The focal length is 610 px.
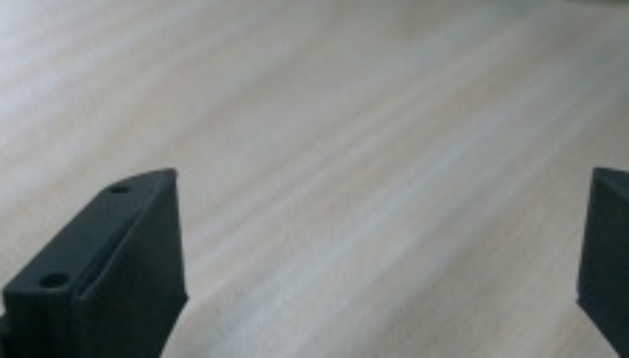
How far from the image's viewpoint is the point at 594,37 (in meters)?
0.172

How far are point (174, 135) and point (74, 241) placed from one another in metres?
0.074

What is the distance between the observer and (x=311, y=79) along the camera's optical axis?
157 mm

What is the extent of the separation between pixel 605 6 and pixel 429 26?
58 millimetres

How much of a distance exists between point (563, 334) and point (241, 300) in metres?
0.067

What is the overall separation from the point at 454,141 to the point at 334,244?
0.042 meters

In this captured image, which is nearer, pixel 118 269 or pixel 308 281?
pixel 118 269

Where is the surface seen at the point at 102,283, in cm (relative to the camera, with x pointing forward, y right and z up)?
(7.0, -2.4, -1.2)

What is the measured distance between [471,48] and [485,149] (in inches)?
1.35

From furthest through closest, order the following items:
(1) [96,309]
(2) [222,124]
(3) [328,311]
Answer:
1. (2) [222,124]
2. (3) [328,311]
3. (1) [96,309]

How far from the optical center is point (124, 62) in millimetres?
156

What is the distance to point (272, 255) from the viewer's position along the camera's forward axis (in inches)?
5.13

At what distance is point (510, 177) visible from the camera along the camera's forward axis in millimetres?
145

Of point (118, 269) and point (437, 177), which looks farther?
point (437, 177)

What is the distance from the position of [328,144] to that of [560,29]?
0.081m

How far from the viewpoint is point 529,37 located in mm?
171

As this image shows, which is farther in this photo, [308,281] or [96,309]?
[308,281]

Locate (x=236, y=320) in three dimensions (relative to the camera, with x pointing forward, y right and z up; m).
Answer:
(0.122, -0.016, -0.028)

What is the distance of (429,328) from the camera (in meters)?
0.124

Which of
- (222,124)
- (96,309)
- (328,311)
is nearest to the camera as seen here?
(96,309)

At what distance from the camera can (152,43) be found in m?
0.160

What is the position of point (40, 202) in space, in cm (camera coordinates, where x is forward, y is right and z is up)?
(13.4, -5.9, -0.5)

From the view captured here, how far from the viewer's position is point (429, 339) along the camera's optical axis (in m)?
0.123
